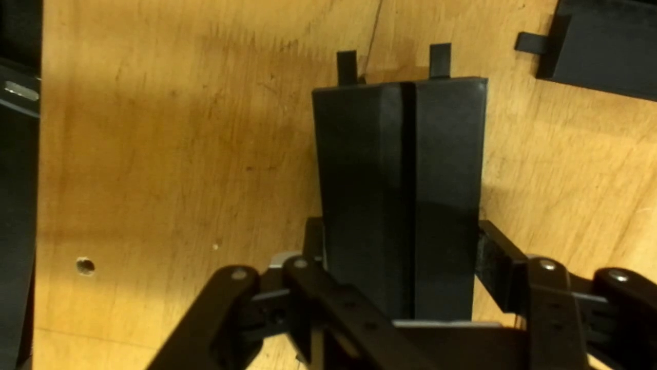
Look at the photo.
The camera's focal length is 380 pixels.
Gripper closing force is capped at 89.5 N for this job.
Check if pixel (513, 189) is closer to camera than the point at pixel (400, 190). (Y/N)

N

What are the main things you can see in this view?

Black tabbed objects, gripper fingers, wooden surface

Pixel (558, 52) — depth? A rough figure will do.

0.16 metres

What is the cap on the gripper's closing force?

The gripper's closing force is capped at 89.5 N.

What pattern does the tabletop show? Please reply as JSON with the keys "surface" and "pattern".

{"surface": "tabletop", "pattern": "wood grain"}

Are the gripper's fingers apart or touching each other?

Apart

